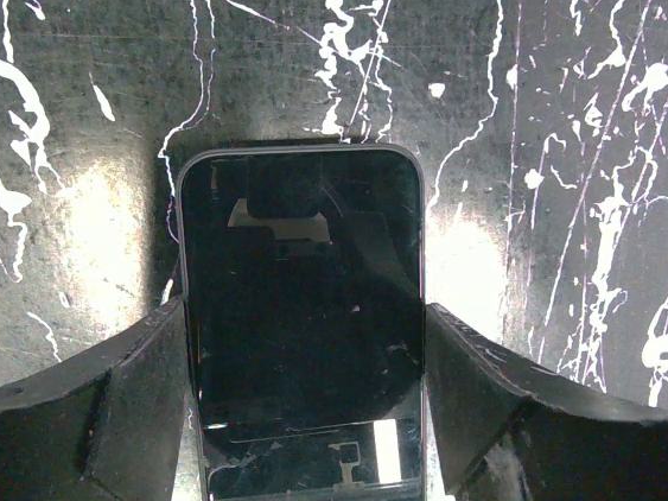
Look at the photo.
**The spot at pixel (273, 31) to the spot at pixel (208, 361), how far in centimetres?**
9.8 cm or so.

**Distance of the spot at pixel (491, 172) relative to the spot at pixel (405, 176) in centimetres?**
About 4.4 cm.

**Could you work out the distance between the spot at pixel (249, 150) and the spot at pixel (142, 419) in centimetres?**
Just about 7.4 cm.

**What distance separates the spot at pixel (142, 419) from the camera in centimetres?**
Close to 9.4 cm.

